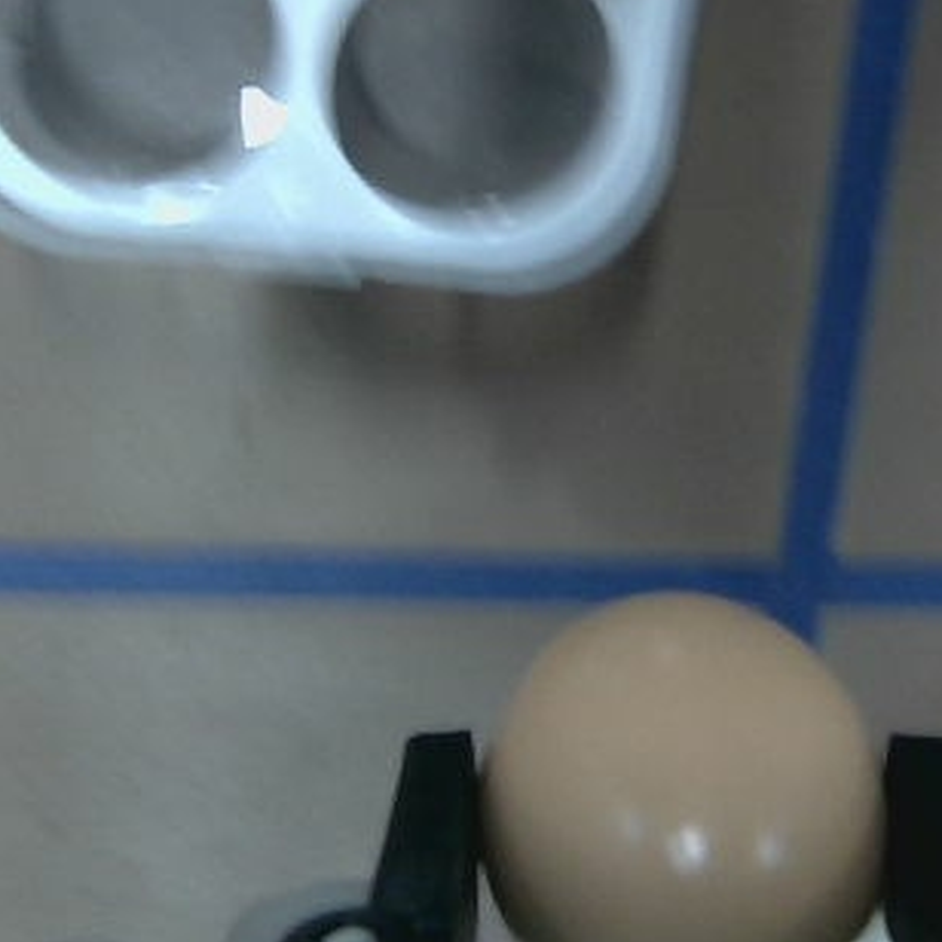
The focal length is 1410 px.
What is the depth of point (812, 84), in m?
0.231
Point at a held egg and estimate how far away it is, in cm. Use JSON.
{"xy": [683, 808], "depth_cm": 12.6}
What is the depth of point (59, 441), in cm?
23.9
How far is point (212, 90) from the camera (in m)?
0.217
